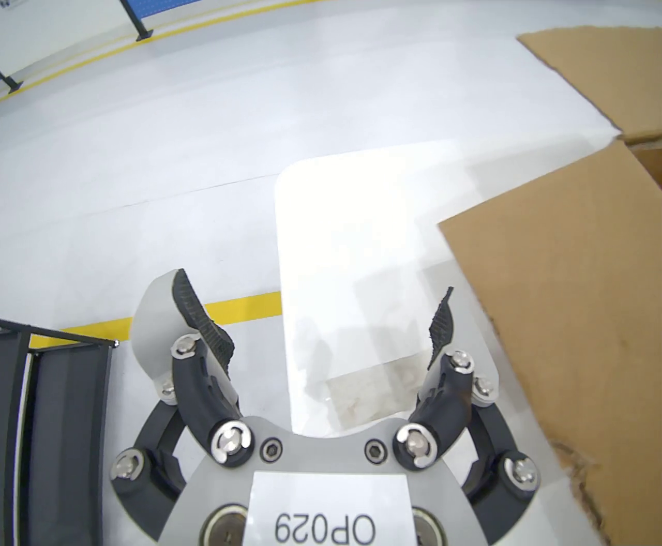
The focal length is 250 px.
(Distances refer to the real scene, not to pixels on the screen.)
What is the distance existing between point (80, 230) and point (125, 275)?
438 millimetres

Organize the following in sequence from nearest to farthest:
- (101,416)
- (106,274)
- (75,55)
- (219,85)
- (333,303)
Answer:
(333,303), (101,416), (106,274), (219,85), (75,55)

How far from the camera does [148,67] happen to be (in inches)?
65.91

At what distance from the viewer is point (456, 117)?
124.2 centimetres

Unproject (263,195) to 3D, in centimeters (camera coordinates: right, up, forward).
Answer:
(-27.1, 39.9, 115.2)

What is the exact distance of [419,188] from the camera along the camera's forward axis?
0.319 meters

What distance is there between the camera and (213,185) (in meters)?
1.198

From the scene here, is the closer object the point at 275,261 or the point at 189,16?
the point at 275,261

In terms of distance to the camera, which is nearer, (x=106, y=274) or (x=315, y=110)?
(x=106, y=274)

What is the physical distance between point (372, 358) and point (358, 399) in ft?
0.137

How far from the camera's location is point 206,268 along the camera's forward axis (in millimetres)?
1041

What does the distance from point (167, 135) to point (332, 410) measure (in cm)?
173.4

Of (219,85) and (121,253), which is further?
(219,85)

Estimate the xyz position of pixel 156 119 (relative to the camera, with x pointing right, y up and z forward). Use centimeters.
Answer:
(-100.3, 97.9, 143.0)

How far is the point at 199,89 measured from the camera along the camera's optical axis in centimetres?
149.8

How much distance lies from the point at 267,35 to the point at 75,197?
167.1 cm

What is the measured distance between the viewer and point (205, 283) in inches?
40.01

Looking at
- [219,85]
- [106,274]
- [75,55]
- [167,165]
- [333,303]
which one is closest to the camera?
[333,303]

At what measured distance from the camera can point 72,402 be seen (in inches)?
33.62

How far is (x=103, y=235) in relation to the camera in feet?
3.777

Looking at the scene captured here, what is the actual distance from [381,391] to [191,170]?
1.417 meters

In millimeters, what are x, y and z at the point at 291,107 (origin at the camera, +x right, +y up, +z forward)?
(-169, 969, 1356)

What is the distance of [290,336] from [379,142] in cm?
124.9
